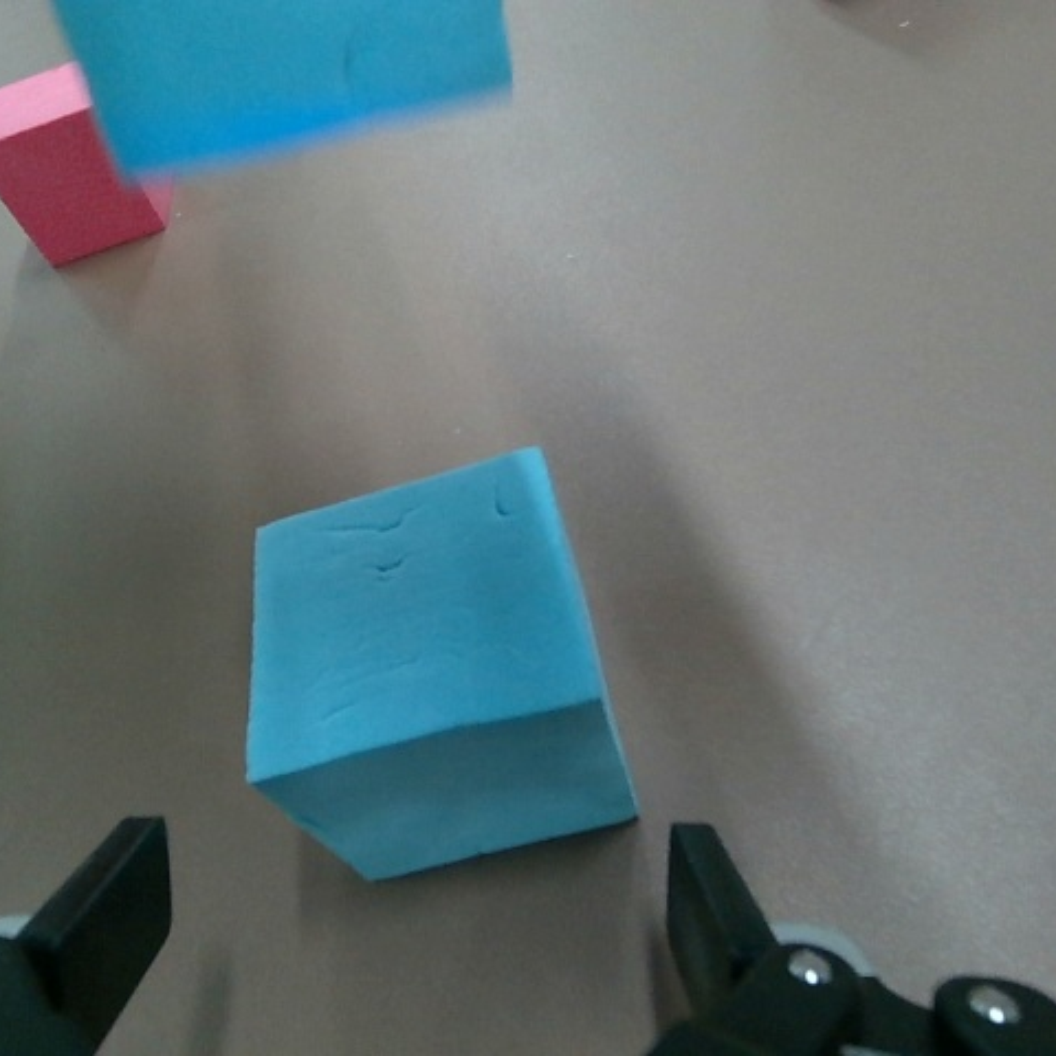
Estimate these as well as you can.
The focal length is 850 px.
To slide the red cube at 34,144 to the horizontal centre of the photo, which way should it move, right or left? right
Hit the red cube at 34,144 from its right side, as seen in the image: would it move toward the picture's middle? no
Suppose the red cube at 34,144 and the resting blue block at 430,724 were aligned directly in front of the lens, one behind the other. Which would be hidden, the red cube at 34,144 or the resting blue block at 430,724? the red cube
